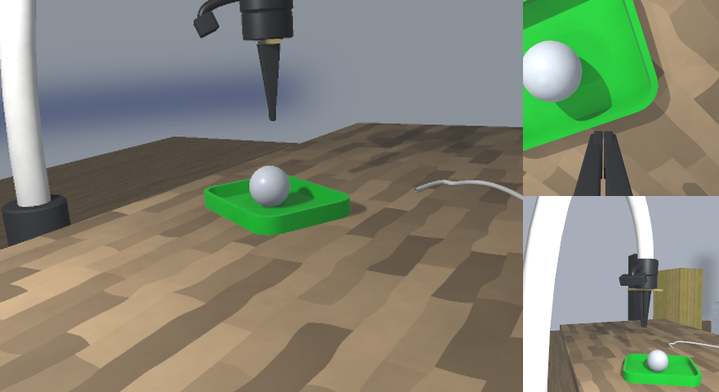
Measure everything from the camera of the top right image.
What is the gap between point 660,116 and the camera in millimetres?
273

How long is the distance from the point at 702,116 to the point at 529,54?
0.201m

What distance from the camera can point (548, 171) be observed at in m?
0.292

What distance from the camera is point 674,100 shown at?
0.874 ft

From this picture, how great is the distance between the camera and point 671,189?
31.8cm

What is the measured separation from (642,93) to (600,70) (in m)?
0.053

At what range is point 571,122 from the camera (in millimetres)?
258

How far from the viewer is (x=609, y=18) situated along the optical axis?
0.223 meters

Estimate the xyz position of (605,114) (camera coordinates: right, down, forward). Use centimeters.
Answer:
(-1.7, 1.8, 24.7)

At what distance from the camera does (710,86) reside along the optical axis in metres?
0.263

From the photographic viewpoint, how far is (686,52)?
24.6 centimetres

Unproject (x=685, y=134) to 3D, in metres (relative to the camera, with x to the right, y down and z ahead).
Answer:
(0.076, 0.044, 0.285)

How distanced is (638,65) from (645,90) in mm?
28

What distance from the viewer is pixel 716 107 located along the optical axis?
0.899 ft

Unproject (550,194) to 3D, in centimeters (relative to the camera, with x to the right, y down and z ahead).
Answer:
(-9.8, 13.4, 30.8)
